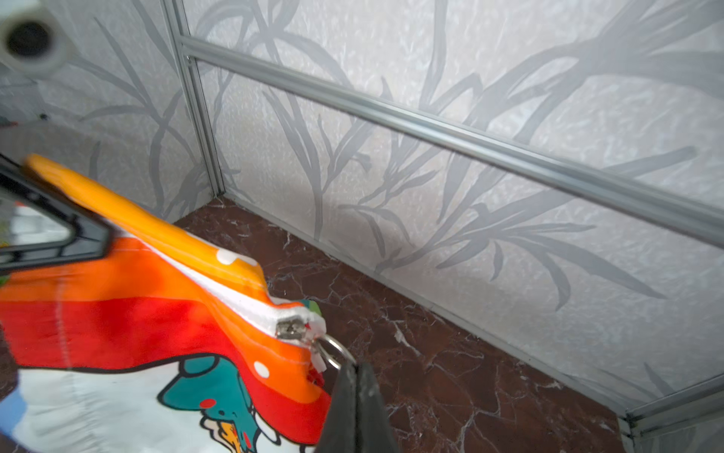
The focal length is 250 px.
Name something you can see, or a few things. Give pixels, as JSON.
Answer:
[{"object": "slider", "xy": [289, 327]}]

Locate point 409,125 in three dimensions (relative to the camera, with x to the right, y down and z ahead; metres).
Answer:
(0.096, -0.163, 0.434)

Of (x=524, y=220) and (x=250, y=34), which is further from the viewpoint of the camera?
(x=250, y=34)

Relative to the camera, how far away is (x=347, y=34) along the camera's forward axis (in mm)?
443

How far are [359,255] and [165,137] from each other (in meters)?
0.595

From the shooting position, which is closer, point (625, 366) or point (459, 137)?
point (459, 137)

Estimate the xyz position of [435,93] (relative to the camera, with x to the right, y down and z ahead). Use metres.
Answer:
(0.137, -0.209, 0.423)

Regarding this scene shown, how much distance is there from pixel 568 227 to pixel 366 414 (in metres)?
0.510

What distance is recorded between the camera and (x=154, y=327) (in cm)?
16.0

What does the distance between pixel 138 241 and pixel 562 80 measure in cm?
48.8

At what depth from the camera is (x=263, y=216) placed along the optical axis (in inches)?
30.83

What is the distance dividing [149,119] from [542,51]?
80.8 cm

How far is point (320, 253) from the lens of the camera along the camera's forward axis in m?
0.707

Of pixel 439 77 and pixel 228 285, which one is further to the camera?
pixel 439 77

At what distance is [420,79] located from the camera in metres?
0.424

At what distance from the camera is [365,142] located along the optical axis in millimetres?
533

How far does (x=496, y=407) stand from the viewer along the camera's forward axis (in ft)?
1.604

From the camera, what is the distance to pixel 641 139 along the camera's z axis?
0.334 metres
